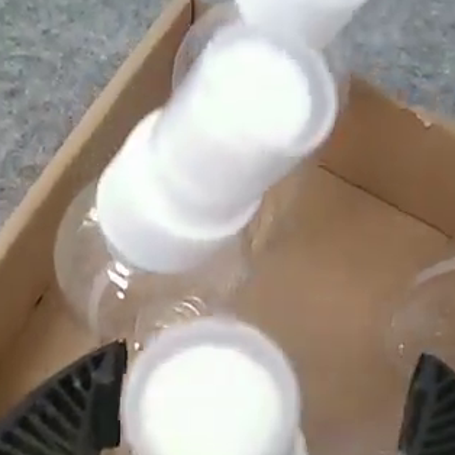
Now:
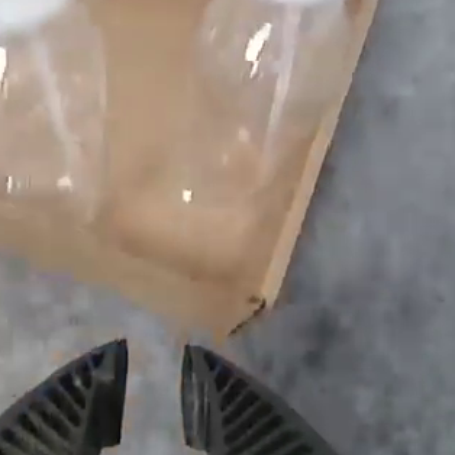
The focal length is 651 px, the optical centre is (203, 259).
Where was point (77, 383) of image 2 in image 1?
on the gripper
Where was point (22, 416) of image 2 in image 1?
on the gripper
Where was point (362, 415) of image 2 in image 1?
out of view
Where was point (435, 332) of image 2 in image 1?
out of view
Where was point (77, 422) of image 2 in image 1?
on the gripper
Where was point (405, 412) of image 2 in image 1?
out of view
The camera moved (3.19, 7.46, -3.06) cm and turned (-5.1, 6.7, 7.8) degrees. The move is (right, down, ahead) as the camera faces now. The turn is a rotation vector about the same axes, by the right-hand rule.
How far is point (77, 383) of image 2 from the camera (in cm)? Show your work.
Match in image 1: it moves with the camera, so can't triangulate
Depth by eye ≈ 12.6 cm
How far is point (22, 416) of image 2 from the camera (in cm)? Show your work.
Match in image 1: it moves with the camera, so can't triangulate
Depth by eye ≈ 11.8 cm
